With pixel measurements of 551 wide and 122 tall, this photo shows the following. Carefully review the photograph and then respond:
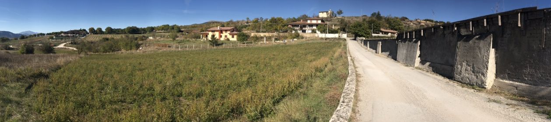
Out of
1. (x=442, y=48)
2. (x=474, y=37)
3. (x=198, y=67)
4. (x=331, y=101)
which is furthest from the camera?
(x=198, y=67)

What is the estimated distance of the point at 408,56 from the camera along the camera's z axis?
20.3 meters

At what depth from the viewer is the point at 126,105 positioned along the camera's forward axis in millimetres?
9120

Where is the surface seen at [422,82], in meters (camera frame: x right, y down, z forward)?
(5.70, 0.86, 11.84)

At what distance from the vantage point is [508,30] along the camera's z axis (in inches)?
383

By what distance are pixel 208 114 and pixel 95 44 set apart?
2432 inches

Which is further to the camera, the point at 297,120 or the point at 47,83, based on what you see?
the point at 47,83

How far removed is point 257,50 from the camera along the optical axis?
139ft

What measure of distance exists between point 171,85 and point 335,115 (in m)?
9.02

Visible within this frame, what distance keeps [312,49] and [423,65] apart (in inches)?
938

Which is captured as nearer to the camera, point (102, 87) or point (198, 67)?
point (102, 87)

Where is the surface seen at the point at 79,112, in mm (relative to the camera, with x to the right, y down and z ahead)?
(-6300, 1656, 7854)

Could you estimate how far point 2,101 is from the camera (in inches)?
353

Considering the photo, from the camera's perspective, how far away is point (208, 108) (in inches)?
314

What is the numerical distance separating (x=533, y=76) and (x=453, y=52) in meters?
4.26

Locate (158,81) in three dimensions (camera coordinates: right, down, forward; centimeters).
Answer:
(-631, 110, 1366)

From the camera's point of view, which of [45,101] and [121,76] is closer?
[45,101]

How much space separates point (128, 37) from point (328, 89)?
7531cm

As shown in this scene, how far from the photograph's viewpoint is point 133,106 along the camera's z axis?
29.1ft

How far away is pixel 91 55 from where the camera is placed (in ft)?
134

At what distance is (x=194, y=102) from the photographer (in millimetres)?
8904

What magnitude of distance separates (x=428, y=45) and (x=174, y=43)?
58.6 metres

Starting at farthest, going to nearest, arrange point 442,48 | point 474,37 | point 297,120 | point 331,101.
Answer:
point 442,48, point 474,37, point 331,101, point 297,120
